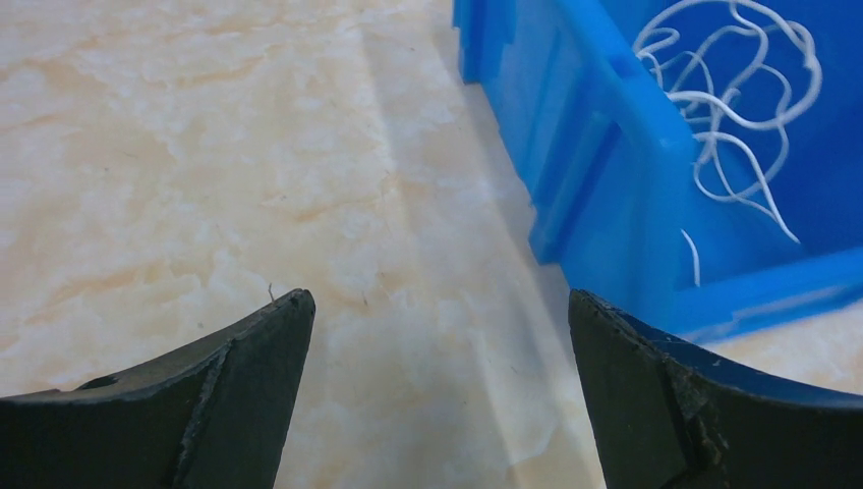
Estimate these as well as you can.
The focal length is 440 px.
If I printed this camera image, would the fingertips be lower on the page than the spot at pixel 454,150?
yep
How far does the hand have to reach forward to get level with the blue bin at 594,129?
around 3.6 cm
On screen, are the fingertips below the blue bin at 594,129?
yep
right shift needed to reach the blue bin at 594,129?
yep
